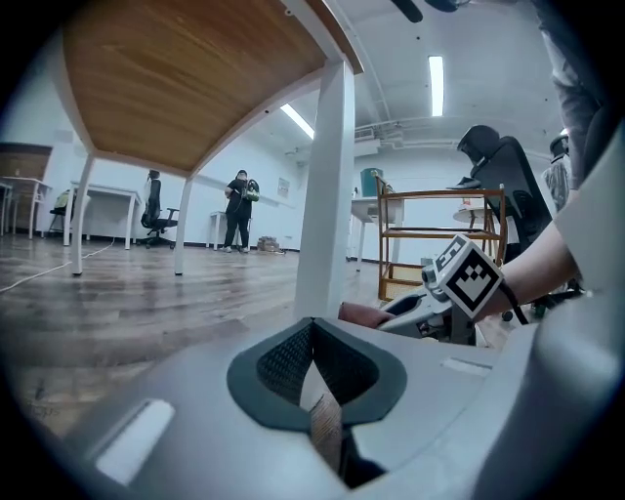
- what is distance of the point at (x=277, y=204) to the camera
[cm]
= 426.0
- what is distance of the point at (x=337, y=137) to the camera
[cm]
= 17.3
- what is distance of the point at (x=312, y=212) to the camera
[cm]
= 19.3
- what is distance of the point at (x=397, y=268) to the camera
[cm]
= 102.1
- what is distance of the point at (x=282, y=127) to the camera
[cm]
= 318.9
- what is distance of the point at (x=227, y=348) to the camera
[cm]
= 31.9
